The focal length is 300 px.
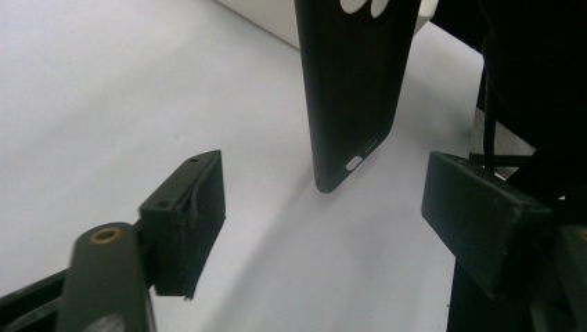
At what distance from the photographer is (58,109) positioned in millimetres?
213

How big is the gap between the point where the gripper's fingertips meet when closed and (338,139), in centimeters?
7.6

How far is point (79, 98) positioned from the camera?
221mm

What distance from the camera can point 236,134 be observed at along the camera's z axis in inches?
9.81

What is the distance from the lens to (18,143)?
193 mm

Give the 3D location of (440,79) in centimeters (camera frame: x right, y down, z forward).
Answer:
(19.1, -11.3, 38.9)

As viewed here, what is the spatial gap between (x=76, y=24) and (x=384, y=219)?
1.016 feet

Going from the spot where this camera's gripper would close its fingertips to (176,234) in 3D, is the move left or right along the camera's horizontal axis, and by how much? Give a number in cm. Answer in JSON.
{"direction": "left", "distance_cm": 3.7}

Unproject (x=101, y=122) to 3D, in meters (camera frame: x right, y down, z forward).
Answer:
(-0.140, -0.032, 0.218)

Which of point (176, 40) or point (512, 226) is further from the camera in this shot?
point (176, 40)

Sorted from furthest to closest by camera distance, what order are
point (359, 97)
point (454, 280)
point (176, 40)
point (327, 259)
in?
point (176, 40)
point (454, 280)
point (327, 259)
point (359, 97)

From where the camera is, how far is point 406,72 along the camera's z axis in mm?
373

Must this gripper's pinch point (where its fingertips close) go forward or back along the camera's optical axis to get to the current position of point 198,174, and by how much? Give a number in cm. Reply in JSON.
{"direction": "back", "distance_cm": 2.6}

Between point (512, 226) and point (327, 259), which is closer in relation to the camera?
point (512, 226)

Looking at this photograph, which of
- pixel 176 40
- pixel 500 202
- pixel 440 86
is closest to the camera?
pixel 500 202

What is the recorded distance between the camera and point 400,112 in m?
0.33

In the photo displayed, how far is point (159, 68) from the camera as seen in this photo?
258 mm

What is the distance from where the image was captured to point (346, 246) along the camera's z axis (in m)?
0.23

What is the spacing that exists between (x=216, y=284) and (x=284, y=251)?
51mm

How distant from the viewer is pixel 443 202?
3.84 inches

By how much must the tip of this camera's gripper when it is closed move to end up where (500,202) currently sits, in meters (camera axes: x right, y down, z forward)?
(0.041, 0.007, -0.039)

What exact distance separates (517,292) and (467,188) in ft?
0.09

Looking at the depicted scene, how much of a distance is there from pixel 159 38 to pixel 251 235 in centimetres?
20.2

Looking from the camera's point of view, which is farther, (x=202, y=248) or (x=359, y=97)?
(x=359, y=97)

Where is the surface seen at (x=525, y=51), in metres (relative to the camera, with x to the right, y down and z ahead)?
(0.189, -0.093, 0.243)

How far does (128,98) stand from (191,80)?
0.177ft
